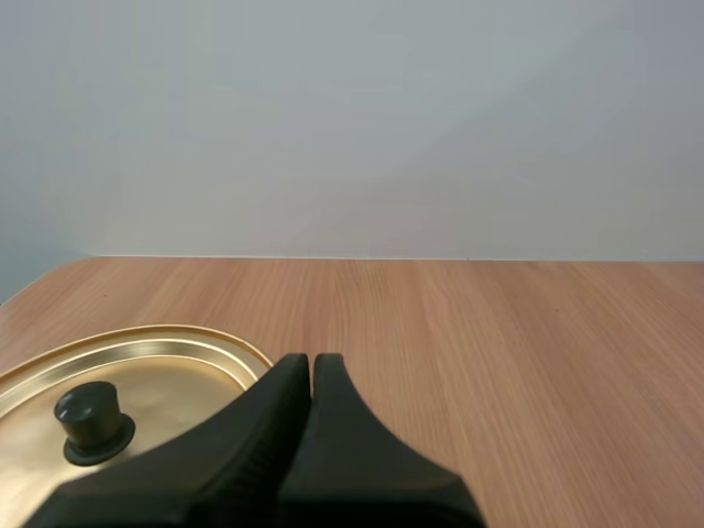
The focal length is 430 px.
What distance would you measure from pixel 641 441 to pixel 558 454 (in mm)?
60

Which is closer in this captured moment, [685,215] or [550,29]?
[550,29]

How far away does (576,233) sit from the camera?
0.487m

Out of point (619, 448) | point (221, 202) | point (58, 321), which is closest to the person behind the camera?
point (619, 448)

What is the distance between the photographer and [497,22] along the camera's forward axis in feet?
1.277

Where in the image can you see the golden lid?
[182,374]

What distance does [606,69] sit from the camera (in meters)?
0.410

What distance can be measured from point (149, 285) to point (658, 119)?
1.812 ft

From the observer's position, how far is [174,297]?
1.406 feet

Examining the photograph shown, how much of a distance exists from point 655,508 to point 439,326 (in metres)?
0.197

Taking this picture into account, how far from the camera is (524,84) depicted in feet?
1.361

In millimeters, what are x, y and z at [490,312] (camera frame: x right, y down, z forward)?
(125, 48, 411)

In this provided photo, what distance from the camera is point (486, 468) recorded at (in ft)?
0.851

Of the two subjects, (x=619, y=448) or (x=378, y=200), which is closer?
(x=619, y=448)

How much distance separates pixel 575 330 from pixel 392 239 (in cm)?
21.0

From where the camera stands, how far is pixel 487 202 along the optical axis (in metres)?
0.471

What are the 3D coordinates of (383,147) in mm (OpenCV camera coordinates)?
(24, -119, 444)

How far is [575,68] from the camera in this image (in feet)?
1.341
